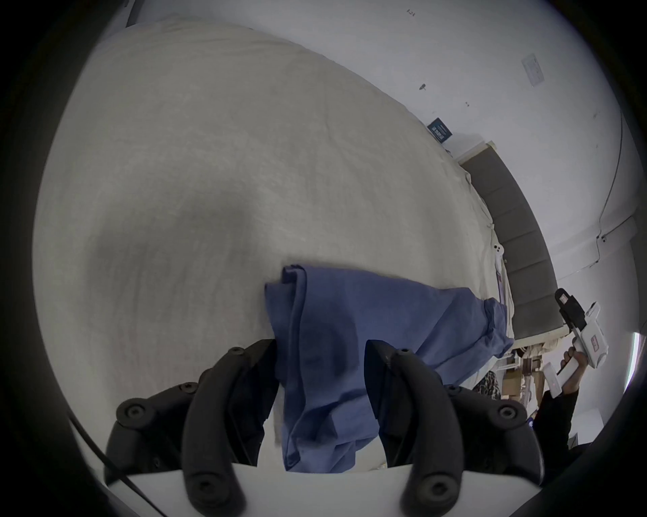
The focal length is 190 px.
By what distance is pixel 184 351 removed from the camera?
0.257ft

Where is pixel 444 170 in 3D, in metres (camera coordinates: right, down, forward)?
(0.434, -0.321, 0.552)

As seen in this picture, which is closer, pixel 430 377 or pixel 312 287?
pixel 430 377

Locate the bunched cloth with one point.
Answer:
(326, 349)

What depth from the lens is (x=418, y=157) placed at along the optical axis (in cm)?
40.8

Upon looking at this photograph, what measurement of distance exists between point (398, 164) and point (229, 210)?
0.991ft

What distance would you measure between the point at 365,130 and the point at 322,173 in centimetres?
18.4

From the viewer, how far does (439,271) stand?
264 millimetres

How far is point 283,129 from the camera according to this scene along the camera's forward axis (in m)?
0.171

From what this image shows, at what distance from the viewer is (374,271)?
0.176 m

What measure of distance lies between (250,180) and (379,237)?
0.453 ft

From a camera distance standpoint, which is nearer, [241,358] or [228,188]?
[241,358]

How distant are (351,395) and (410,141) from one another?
56.7 cm

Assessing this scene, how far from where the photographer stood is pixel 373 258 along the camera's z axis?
18.1 centimetres

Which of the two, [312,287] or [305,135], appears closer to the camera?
[312,287]

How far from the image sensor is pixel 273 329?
109mm

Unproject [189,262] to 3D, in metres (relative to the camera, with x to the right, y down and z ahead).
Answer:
(-0.079, 0.002, 0.095)

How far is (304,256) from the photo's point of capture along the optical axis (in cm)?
13.9
